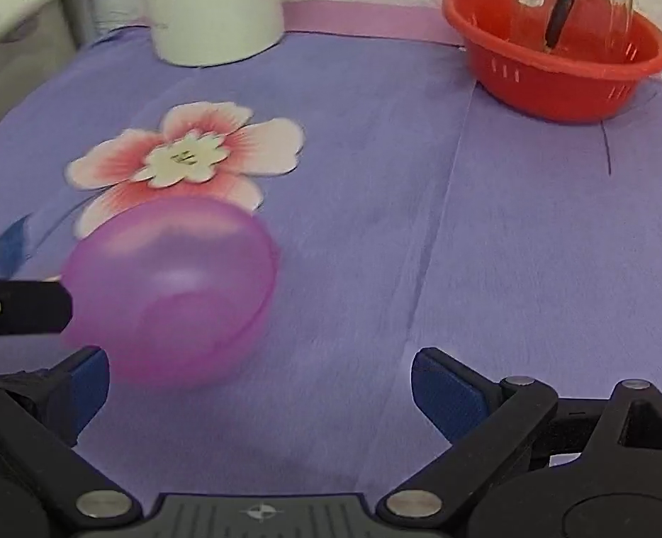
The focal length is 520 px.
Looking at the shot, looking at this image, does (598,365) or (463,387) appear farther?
(598,365)

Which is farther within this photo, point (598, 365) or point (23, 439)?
point (598, 365)

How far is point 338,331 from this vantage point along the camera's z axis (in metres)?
0.25

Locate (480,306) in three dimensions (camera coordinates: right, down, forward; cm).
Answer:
(7.3, 1.9, 25.1)

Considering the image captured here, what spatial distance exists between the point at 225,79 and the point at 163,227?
21.5cm

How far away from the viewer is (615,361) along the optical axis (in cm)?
22.4

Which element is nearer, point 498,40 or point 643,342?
point 643,342

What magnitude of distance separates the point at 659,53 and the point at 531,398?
34.2 centimetres

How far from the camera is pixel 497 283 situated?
259mm

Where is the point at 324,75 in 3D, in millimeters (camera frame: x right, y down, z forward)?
(-3, -155, 407)

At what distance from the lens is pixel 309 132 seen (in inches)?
13.85

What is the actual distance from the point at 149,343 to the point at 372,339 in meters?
0.10

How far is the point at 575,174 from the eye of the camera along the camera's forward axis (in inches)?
12.30

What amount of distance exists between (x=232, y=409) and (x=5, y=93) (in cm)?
51.0

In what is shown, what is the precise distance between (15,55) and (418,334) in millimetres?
557

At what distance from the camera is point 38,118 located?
1.301ft

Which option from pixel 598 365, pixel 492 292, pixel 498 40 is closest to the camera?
pixel 598 365

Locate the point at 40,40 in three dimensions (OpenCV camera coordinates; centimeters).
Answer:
(-35.2, -27.8, 53.3)

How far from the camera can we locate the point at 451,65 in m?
0.41

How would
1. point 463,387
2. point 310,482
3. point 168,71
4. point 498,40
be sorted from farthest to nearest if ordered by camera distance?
point 168,71, point 498,40, point 310,482, point 463,387

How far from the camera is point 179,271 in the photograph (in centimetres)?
26.6

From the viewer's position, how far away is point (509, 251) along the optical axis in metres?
0.27

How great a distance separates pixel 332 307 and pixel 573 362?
119 millimetres
